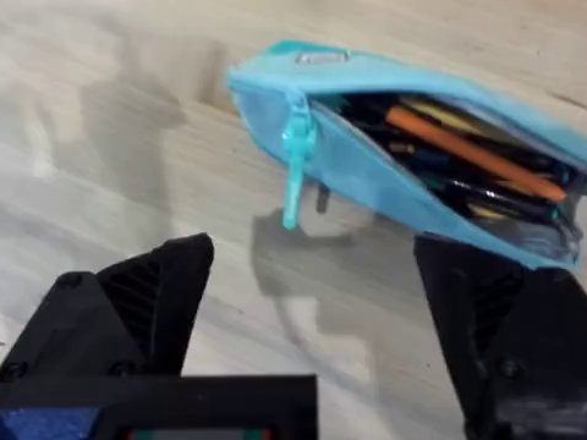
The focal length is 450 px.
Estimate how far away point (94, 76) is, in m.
0.35
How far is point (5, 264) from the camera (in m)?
0.38
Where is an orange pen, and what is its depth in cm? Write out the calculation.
Location: (470, 154)
Edges: (387, 111), (564, 198)
Apparent size = √((564 − 387)² + (198 − 111)²) = 197 px
Physical size ≈ 11.4 cm
Distance from the camera = focal length × physical size ÷ apparent size = 450 × 11.4 ÷ 197 = 26.0 cm
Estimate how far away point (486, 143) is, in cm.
27.6
